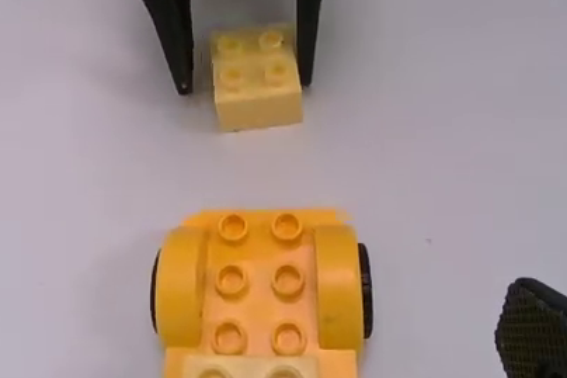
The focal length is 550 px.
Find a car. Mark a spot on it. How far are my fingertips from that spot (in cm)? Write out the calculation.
Where the fingertips would meet: at (238, 312), depth ≈ 9.5 cm
Car: at (261, 308), depth ≈ 15.1 cm
Forward = object depth - fingertip depth = 15.1 - 9.5 = 5.6 cm
Right of the fingertips ≈ 0.7 cm
Down from the fingertips ≈ 1.9 cm
Straight-line distance = √(forward² + right² + down²) = √(5.6² + 0.7² + 1.9²) = 6.0 cm
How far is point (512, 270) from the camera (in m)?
0.17
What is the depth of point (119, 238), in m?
0.19
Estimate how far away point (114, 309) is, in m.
0.18
